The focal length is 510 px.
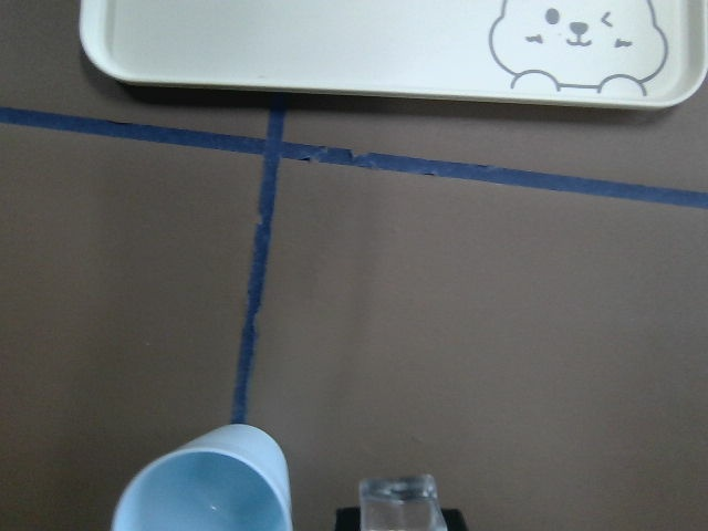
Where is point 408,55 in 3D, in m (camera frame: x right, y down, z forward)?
(0.033, -0.129, 0.316)

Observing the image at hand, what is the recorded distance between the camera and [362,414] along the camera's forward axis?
306 mm

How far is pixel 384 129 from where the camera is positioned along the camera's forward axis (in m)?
0.316

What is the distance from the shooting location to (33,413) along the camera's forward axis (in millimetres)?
304

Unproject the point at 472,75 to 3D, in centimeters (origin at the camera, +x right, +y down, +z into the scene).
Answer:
(7.3, -11.6, 31.6)

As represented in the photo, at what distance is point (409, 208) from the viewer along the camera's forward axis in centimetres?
31.3

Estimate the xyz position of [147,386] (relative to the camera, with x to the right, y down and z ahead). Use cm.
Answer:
(-12.4, 7.3, 30.5)

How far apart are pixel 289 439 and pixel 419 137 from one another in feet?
0.654

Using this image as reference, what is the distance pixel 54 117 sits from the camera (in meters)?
0.313

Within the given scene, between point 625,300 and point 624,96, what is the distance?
126 mm

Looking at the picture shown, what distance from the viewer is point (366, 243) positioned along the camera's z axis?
0.312 m

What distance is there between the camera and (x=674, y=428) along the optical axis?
30.8cm

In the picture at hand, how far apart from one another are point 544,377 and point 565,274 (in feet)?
0.209

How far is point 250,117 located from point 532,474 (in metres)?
0.275

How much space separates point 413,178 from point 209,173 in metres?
0.125

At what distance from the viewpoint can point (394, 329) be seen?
0.309m

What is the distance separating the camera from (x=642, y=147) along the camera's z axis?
0.317 meters

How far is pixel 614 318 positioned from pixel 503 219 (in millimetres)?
90
